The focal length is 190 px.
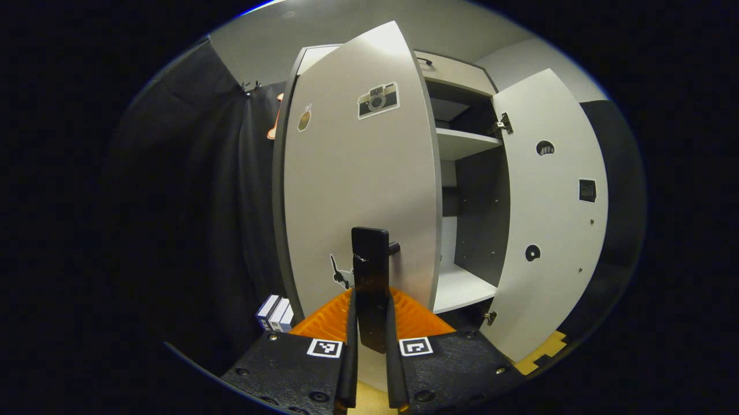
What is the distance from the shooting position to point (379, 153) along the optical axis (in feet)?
0.537

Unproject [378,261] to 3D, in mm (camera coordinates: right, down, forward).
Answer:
(6, 39, 119)

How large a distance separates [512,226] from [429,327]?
39.6cm

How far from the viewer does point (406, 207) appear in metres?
0.155

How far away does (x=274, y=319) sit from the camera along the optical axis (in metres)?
0.402

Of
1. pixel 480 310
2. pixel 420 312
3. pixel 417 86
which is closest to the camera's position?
pixel 420 312

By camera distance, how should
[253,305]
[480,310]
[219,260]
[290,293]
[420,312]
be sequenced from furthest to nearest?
1. [253,305]
2. [219,260]
3. [480,310]
4. [290,293]
5. [420,312]

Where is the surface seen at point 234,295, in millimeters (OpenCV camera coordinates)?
(-565, 406, 541)

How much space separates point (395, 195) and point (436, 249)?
0.209 ft

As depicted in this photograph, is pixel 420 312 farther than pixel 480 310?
No

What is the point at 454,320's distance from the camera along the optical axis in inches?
20.16

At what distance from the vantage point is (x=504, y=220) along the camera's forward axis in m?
0.371

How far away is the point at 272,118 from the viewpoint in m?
0.678

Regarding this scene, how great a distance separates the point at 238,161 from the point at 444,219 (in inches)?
36.19

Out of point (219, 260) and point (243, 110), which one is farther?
point (243, 110)

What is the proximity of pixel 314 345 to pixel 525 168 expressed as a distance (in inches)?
17.71

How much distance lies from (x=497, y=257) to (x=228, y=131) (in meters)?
1.115

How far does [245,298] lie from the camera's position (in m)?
0.601

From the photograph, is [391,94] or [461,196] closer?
[391,94]

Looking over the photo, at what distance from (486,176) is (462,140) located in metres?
0.149

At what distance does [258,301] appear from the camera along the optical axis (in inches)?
27.19

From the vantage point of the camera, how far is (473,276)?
1.645ft

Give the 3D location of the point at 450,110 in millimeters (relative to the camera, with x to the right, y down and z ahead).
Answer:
(263, -364, 473)
